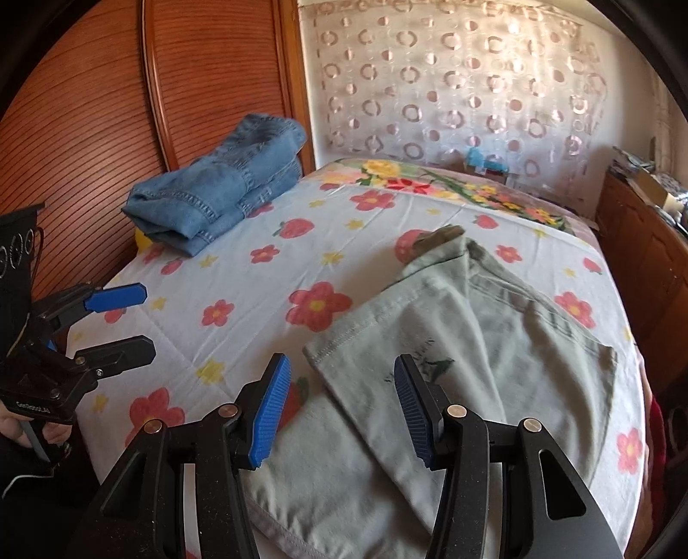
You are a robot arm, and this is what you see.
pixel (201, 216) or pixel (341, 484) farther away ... pixel (201, 216)
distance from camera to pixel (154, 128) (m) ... 0.56
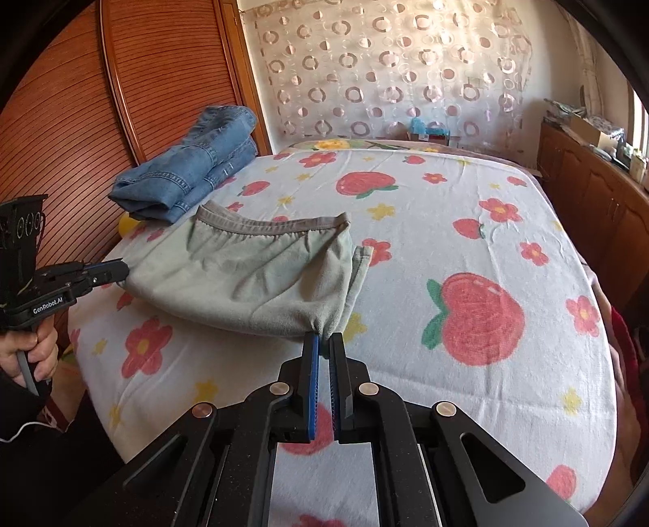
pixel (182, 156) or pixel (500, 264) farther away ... pixel (182, 156)
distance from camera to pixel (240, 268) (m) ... 0.20
